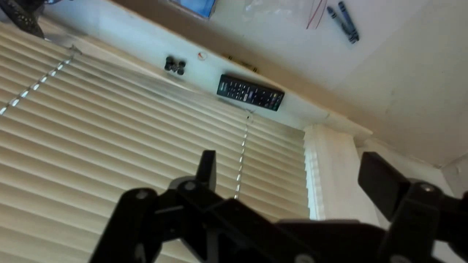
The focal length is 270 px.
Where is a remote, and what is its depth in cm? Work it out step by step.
Pixel: (250, 92)
Edges: (219, 84), (281, 101)
Apparent size = √((281 - 219)² + (101 - 84)²) = 64 px
Physical size ≈ 13.0 cm
Depth = focal length · physical size / apparent size = 270 · 13.0 / 64 = 54.8 cm
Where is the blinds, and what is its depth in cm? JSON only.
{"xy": [109, 138], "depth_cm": 39.9}
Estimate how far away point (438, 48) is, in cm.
52.5
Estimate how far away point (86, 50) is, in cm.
51.1
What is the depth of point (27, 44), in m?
0.460
